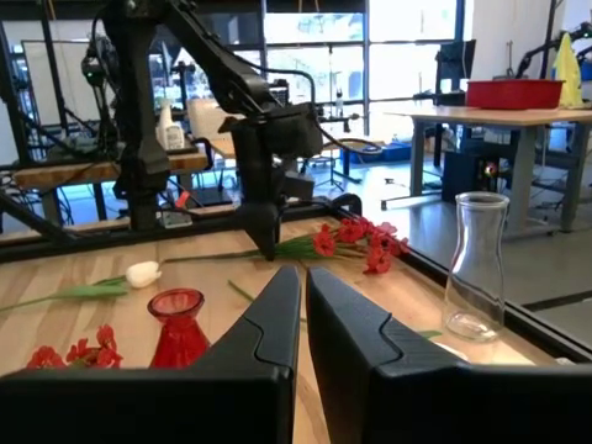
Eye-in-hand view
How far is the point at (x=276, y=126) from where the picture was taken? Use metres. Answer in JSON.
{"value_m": 0.543}
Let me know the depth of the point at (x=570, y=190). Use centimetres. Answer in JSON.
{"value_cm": 299.2}
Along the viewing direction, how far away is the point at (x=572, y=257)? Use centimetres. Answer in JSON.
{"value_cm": 261.3}
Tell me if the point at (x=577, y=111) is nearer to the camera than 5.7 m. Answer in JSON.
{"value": true}
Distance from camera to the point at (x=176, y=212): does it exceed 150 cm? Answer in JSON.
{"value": false}
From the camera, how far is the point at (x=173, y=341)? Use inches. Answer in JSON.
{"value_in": 11.8}
